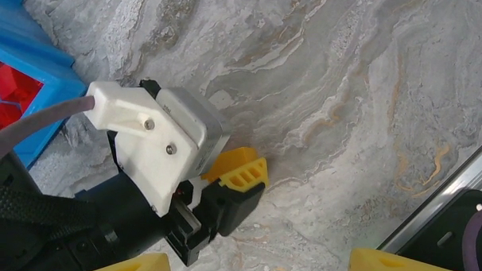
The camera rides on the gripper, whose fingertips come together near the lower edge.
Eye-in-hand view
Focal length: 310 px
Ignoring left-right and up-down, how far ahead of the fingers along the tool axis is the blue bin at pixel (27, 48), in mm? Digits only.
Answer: 265
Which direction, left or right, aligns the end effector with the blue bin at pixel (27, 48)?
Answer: left
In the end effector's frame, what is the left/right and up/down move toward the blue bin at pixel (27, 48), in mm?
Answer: left by 238; up by 29
